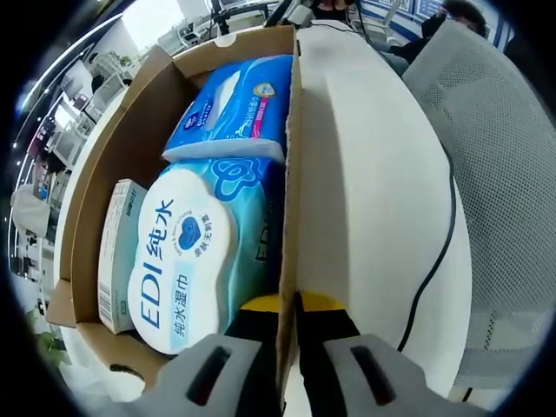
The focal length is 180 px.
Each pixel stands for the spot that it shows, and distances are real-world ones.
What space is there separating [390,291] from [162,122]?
0.262m

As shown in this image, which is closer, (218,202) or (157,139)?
(218,202)

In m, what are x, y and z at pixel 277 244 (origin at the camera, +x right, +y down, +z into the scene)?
(-0.006, 0.019, 0.106)

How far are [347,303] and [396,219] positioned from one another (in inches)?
2.90

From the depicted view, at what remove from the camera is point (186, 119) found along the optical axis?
0.402ft

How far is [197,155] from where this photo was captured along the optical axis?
109 mm

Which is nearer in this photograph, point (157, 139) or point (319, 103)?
point (157, 139)

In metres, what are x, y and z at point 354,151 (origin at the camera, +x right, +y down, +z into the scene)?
(0.059, -0.053, 0.149)

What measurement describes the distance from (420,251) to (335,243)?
7.2 centimetres

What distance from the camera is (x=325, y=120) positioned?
0.542 feet

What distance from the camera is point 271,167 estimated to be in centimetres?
10.3

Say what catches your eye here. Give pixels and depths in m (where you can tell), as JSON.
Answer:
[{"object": "box wall", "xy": [289, 174]}, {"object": "white desk", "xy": [373, 174], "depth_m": 0.140}]

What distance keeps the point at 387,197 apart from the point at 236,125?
0.124 m

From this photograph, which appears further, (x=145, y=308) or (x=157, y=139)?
(x=157, y=139)

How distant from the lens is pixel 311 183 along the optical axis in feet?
0.470

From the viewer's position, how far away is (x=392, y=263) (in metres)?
0.115

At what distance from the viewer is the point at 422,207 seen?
0.411 feet

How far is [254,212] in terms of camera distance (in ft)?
0.297
